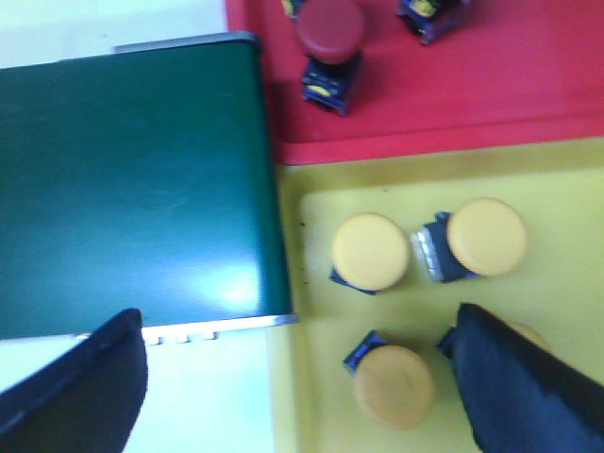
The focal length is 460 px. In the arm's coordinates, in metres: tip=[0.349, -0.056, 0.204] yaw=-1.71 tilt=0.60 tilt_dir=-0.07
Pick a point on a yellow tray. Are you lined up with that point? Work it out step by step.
Yellow tray: pixel (552, 181)
Going straight down, the gripper lands at: (322, 334)
Gap right in the image ≈ 0.153 m
Gap up in the image ≈ 0.096 m
Image right, in the arm's axes = (cos(yaw), sin(yaw)) = (cos(-1.71), sin(-1.71)) = (-0.139, -0.990)
Image up, in the arm's axes = (-sin(yaw), cos(yaw)) = (0.990, -0.139)
Move = gap right × image right + gap up × image up = 0.153 × (-0.139, -0.990) + 0.096 × (0.990, -0.139) = (0.074, -0.165) m
New position = tip + move = (0.349, -0.056) + (0.074, -0.165) = (0.423, -0.221) m
Distance to move = √(0.074² + (-0.165)²) = 0.181 m
Lined up (within 0.02 m)? 0.181 ≥ 0.02, so no
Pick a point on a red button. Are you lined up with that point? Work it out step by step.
Red button: pixel (330, 25)
Going straight down, the gripper lands at: (322, 334)
Gap right in the image ≈ 0.010 m
Gap up in the image ≈ 0.161 m
Image right, in the arm's axes = (cos(yaw), sin(yaw)) = (cos(-1.71), sin(-1.71)) = (-0.139, -0.990)
Image up, in the arm's axes = (-sin(yaw), cos(yaw)) = (0.990, -0.139)
Move = gap right × image right + gap up × image up = 0.010 × (-0.139, -0.990) + 0.161 × (0.990, -0.139) = (0.158, -0.032) m
New position = tip + move = (0.349, -0.056) + (0.158, -0.032) = (0.507, -0.088) m
Distance to move = √(0.158² + (-0.032)²) = 0.161 m
Lined up (within 0.02 m)? 0.161 ≥ 0.02, so no
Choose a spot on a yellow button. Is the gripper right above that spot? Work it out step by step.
Yellow button: pixel (370, 249)
Going straight down, the gripper lands at: (322, 334)
Gap right in the image ≈ 0.026 m
Gap up in the image ≈ 0.041 m
Image right, in the arm's axes = (cos(yaw), sin(yaw)) = (cos(-1.71), sin(-1.71)) = (-0.139, -0.990)
Image up, in the arm's axes = (-sin(yaw), cos(yaw)) = (0.990, -0.139)
Move = gap right × image right + gap up × image up = 0.026 × (-0.139, -0.990) + 0.041 × (0.990, -0.139) = (0.037, -0.031) m
New position = tip + move = (0.349, -0.056) + (0.037, -0.031) = (0.386, -0.087) m
Distance to move = √(0.037² + (-0.031)²) = 0.048 m
Lined up (within 0.02 m)? 0.048 ≥ 0.02, so no
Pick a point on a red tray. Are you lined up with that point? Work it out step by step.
Red tray: pixel (514, 75)
Going straight down, the gripper lands at: (322, 334)
Gap right in the image ≈ 0.136 m
Gap up in the image ≈ 0.170 m
Image right, in the arm's axes = (cos(yaw), sin(yaw)) = (cos(-1.71), sin(-1.71)) = (-0.139, -0.990)
Image up, in the arm's axes = (-sin(yaw), cos(yaw)) = (0.990, -0.139)
Move = gap right × image right + gap up × image up = 0.136 × (-0.139, -0.990) + 0.170 × (0.990, -0.139) = (0.149, -0.158) m
New position = tip + move = (0.349, -0.056) + (0.149, -0.158) = (0.498, -0.214) m
Distance to move = √(0.149² + (-0.158)²) = 0.217 m
Lined up (within 0.02 m)? 0.217 ≥ 0.02, so no
